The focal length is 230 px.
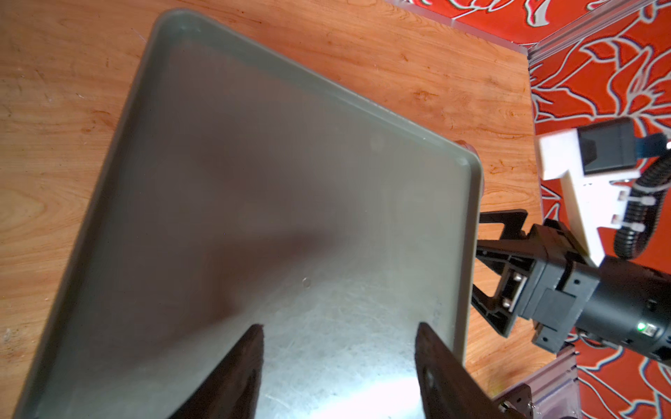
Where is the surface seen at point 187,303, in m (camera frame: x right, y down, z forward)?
(-0.069, 0.043, 0.108)

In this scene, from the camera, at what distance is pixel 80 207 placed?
0.237 metres

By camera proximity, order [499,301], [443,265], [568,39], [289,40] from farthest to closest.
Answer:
1. [568,39]
2. [289,40]
3. [499,301]
4. [443,265]

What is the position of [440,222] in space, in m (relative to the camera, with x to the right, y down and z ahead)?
(0.070, 0.012, 0.161)

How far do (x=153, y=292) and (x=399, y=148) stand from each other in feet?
0.489

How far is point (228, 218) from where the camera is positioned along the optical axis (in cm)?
11.4

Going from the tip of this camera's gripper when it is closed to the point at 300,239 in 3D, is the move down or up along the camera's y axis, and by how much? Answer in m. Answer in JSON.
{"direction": "up", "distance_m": 0.032}

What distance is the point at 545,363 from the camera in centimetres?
54.7

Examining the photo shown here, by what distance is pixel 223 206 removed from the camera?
0.370ft

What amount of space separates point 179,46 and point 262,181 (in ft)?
0.223

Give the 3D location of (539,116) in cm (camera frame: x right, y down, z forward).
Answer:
(54.9, -22.2, 64.2)

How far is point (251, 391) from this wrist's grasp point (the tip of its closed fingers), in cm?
3.6

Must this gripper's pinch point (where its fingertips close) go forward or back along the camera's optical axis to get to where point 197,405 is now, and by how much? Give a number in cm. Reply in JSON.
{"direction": "back", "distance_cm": 3.5}

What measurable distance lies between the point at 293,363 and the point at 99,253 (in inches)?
3.93

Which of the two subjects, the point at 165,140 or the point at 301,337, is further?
the point at 301,337

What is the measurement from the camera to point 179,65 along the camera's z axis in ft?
0.353

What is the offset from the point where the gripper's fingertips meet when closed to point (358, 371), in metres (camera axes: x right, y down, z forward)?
(0.011, 0.040, 0.040)

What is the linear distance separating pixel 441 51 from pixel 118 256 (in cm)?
56.9

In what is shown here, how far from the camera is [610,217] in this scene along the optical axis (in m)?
0.172

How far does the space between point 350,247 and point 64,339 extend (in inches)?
5.02

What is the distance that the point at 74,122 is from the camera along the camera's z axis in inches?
9.43

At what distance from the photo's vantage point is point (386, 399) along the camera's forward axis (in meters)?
0.140

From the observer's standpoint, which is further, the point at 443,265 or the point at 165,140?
the point at 443,265

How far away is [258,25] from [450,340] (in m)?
0.403

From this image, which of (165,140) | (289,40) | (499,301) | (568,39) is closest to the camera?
(165,140)

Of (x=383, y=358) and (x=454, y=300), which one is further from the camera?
(x=454, y=300)

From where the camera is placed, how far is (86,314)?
0.097m
